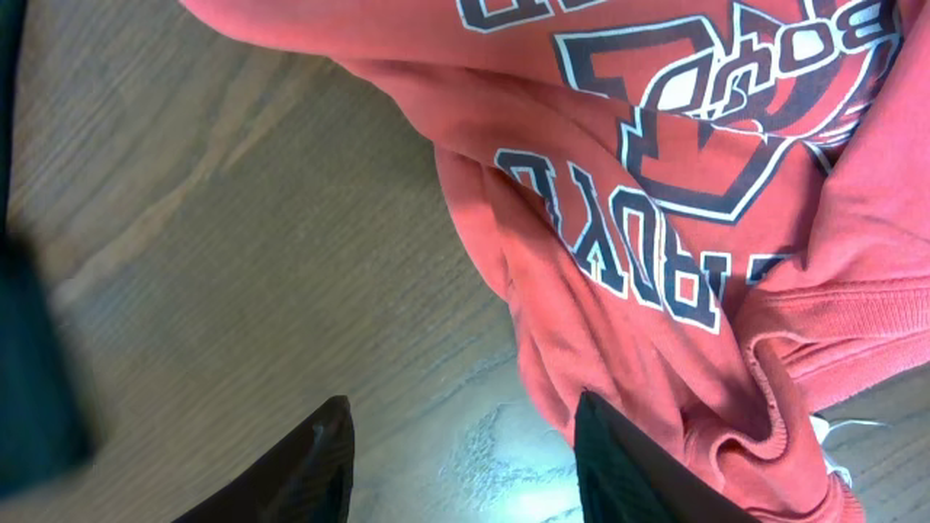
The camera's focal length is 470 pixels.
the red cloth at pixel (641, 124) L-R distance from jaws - 0.068 m right
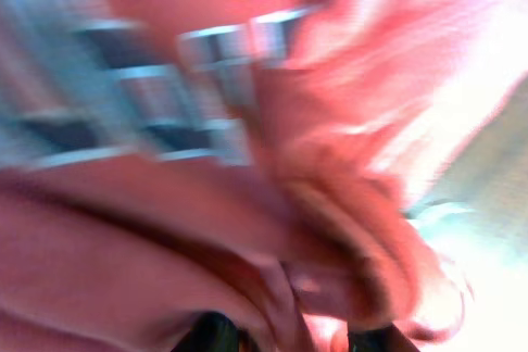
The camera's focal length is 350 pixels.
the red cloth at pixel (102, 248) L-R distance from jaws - 0.046 m left
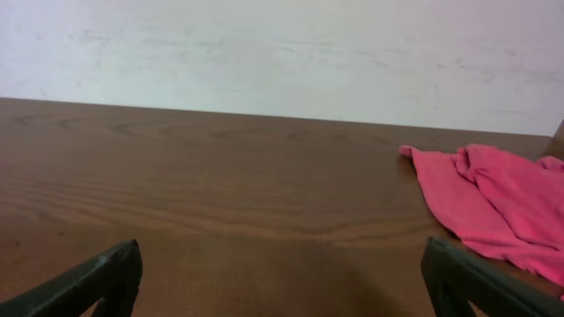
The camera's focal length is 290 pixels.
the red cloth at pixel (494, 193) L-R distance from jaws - 0.307 m right
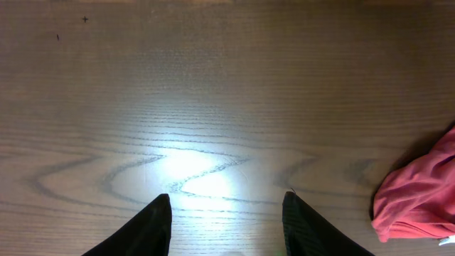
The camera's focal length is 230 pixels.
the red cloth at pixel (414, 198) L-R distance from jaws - 0.232 m right
